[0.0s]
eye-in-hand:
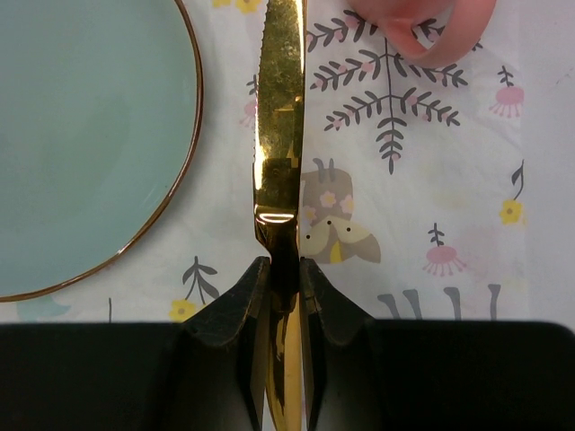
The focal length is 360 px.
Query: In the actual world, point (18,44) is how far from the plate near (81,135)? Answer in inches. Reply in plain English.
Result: Best guess: 2.3 inches.
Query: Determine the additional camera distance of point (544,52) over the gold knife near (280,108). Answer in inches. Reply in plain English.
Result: About 2.7 inches.
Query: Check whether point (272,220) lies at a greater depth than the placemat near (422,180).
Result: No
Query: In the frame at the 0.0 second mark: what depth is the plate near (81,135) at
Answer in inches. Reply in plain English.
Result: That's 7.2 inches.
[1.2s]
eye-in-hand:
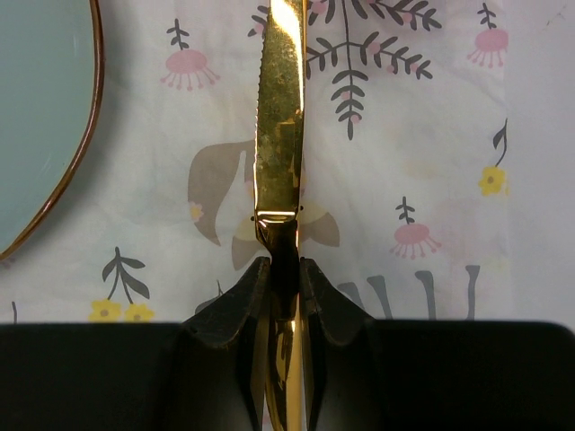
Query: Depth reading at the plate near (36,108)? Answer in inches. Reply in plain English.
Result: Roughly 5.7 inches from the viewpoint.
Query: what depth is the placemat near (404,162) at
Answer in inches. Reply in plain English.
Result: It's roughly 6.5 inches from the lens.
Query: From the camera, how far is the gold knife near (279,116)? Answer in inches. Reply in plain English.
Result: Estimated at 5.4 inches.
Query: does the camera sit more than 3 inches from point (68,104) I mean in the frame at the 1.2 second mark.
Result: Yes
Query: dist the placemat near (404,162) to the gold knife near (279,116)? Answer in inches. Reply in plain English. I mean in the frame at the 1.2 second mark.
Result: Roughly 2.6 inches.
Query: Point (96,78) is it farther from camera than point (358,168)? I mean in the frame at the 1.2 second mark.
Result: No
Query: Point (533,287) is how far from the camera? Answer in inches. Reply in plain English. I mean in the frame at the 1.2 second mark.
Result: The depth is 6.9 inches.
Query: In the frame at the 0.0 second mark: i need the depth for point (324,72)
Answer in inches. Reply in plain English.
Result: Point (324,72) sits about 7.6 inches away.
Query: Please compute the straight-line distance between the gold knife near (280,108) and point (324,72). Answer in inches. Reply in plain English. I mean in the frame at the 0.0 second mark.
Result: Best guess: 2.9 inches.
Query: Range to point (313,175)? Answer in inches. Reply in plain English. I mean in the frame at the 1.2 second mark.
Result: Close to 6.3 inches.
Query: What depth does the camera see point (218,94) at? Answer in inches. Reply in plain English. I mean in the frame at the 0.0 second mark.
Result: Approximately 7.4 inches.
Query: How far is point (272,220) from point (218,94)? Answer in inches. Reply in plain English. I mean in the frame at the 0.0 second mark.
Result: Estimated: 3.5 inches.
